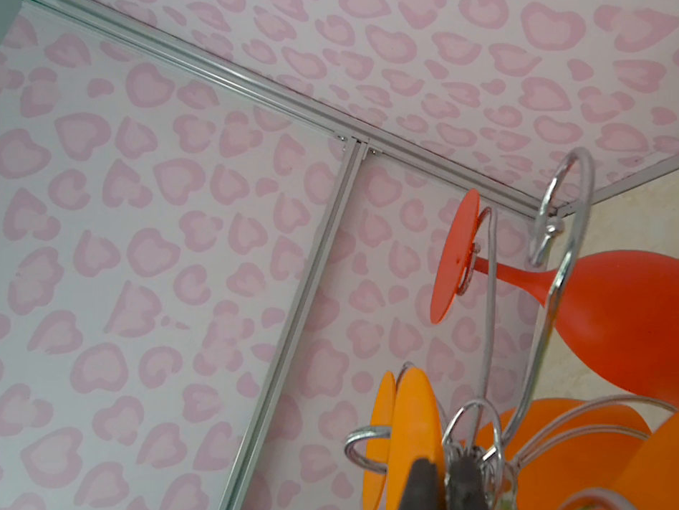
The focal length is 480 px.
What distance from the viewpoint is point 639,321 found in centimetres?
23.2

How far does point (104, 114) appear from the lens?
0.843 m

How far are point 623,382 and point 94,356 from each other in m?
0.751

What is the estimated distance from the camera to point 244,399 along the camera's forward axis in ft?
2.666

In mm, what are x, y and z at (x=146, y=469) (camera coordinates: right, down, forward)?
(-263, 283, 789)

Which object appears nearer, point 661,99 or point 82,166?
point 661,99

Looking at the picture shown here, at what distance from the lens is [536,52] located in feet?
1.709

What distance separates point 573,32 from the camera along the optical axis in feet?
1.542

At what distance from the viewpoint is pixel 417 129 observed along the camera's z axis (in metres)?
0.802

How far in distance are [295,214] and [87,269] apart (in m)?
0.309

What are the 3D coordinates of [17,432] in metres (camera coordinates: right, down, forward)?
(-0.423, 0.221, 0.782)

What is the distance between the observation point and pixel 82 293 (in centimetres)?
81.1

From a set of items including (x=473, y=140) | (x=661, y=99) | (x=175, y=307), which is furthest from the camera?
(x=175, y=307)

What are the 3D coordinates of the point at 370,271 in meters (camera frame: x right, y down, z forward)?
(0.061, 0.026, 0.858)

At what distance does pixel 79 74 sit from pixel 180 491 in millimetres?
619

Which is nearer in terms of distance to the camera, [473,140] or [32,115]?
[473,140]

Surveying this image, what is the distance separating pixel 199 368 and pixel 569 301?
664 mm

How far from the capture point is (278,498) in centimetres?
80.2

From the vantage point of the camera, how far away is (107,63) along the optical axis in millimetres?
851

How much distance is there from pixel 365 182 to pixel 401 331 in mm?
256

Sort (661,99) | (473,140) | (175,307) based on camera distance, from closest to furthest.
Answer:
1. (661,99)
2. (473,140)
3. (175,307)

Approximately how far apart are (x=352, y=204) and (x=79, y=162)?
422 mm
